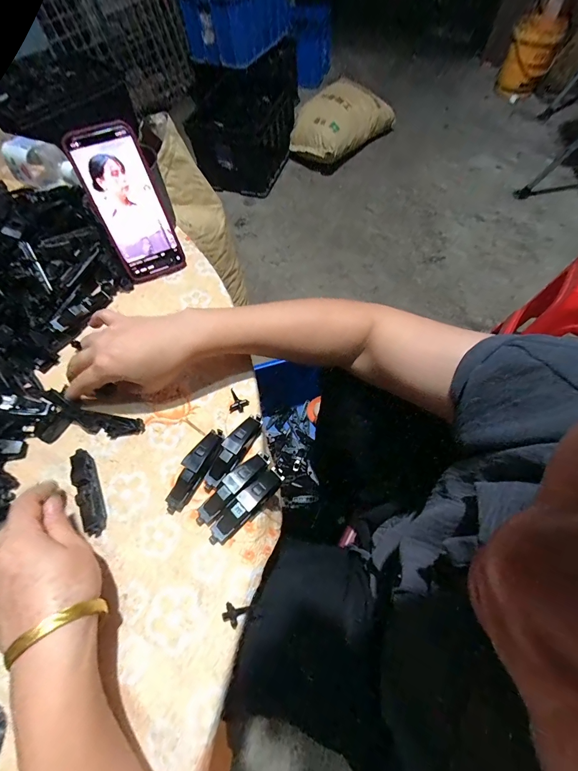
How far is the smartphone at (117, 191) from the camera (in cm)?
40.3
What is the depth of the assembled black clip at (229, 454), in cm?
31.3
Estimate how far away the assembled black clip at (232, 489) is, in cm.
29.7
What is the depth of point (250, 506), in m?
0.281
